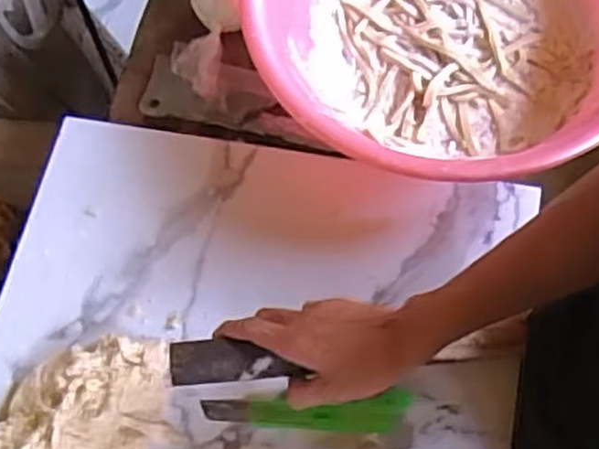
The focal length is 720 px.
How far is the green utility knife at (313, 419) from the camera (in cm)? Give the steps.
Opposite edges: (204, 415), (411, 403)
Physical size across the line of sight ≈ 18.4 cm
Size in pixels = √((411 − 204)² + (415 − 403)²) = 207 px
Depth = focal length × physical size / size in pixels = 720 × 18.4 / 207 = 64.0 cm
